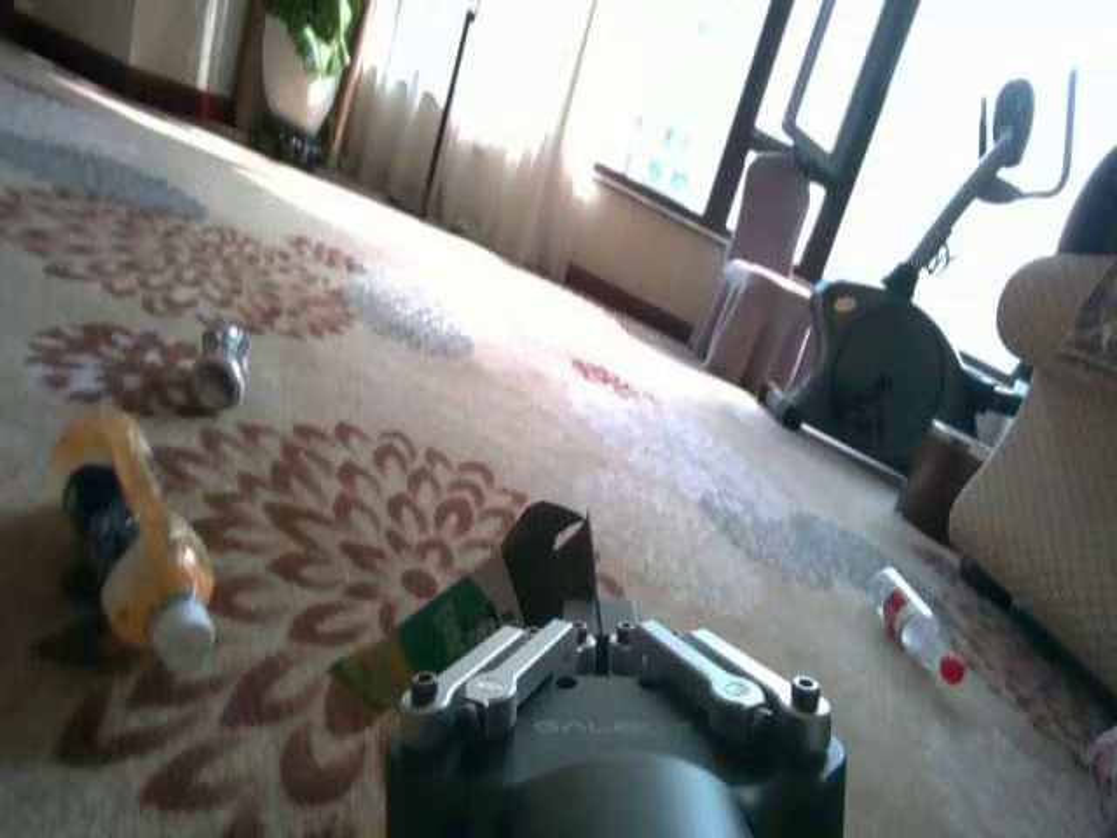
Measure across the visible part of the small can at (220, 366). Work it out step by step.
True span ~ 10.9 cm
Opposite edges: (216, 413), (224, 323)
Span in pixels = sqrt((224 - 216)**2 + (413 - 323)**2) = 90 px
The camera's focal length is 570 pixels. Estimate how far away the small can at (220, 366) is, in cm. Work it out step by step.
Distance from the camera = focal length * true span / span in pixels = 570 * 10.9 / 90 = 69.0 cm
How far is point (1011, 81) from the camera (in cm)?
226.6
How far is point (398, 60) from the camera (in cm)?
296.6
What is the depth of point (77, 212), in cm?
101.3
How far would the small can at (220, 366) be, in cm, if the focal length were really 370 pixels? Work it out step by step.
Distance from the camera = focal length * true span / span in pixels = 370 * 10.9 / 90 = 44.8 cm
